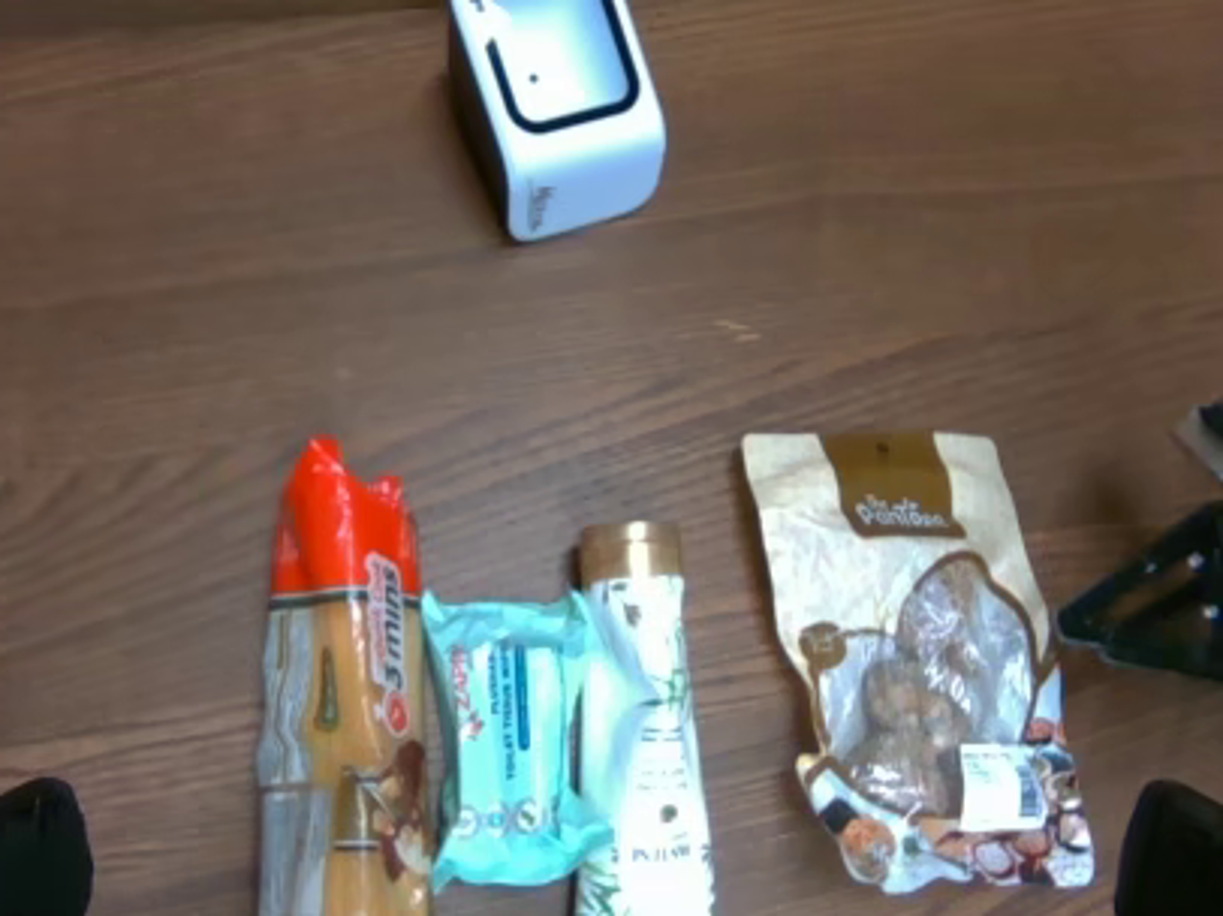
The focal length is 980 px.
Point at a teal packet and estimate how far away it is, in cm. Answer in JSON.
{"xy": [513, 652], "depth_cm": 43.7}
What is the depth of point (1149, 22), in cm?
67.5
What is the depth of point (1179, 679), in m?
0.521
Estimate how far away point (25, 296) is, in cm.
48.2
